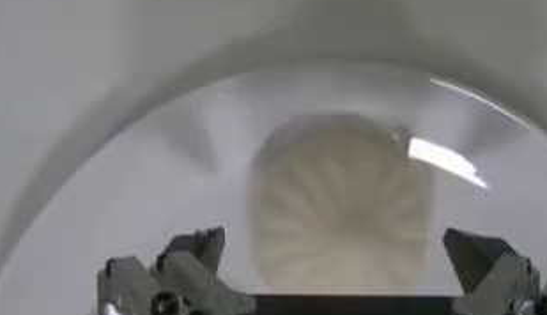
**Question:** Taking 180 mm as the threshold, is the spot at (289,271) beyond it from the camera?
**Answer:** yes

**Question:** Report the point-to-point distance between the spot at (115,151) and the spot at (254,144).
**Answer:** ~59 mm

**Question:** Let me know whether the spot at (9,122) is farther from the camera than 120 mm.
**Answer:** yes

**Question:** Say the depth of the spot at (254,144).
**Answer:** ~263 mm

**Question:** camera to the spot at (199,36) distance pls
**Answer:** ~276 mm

